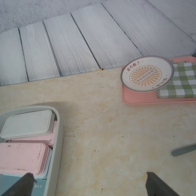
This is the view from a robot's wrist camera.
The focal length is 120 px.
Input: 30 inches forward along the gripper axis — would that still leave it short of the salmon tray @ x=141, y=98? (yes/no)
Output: No.
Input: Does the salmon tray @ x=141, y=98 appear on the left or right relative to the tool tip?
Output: The answer is right.
